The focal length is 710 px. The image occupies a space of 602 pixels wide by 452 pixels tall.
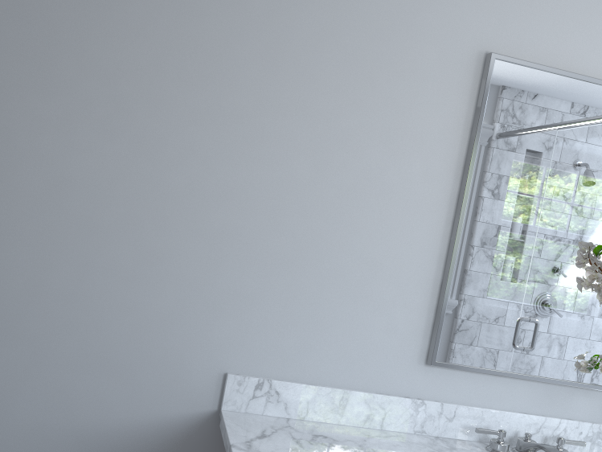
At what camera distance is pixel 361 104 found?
7.02ft

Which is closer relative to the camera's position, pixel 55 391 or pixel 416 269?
pixel 55 391

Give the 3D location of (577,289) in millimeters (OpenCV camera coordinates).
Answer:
(889, 203, 2277)

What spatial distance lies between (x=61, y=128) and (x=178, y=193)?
363mm

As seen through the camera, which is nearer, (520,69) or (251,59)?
(251,59)

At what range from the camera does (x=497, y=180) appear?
2.21 metres

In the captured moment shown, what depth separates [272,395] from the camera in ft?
6.92

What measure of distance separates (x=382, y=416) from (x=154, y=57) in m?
1.26

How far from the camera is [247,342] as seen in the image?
2109mm

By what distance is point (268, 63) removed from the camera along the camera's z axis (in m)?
2.08

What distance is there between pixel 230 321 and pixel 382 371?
1.64 ft

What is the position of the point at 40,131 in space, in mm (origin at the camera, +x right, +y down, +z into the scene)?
(-714, -258, 1972)

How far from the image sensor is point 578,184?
7.41 feet

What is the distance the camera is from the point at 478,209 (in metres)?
2.20

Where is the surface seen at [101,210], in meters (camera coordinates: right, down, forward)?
(-0.56, -0.04, 2.01)

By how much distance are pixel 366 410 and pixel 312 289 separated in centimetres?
41

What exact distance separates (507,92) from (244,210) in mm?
884

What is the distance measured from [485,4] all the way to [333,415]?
1336mm

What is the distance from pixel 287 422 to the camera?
6.83 ft

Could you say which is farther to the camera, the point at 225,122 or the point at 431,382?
the point at 431,382

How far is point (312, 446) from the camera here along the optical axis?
1.90 m
